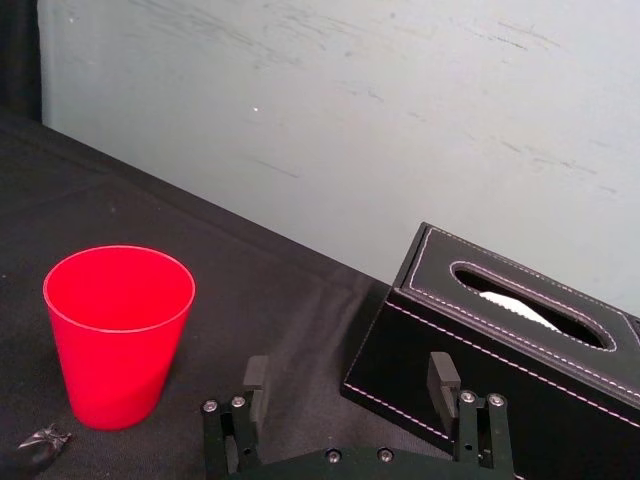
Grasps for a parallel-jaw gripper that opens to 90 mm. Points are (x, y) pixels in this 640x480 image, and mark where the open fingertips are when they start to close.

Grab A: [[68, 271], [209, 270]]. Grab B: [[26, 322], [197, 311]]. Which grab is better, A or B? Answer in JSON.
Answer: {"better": "B", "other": "slips"}

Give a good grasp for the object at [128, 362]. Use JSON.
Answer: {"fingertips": [[17, 330], [208, 328]]}

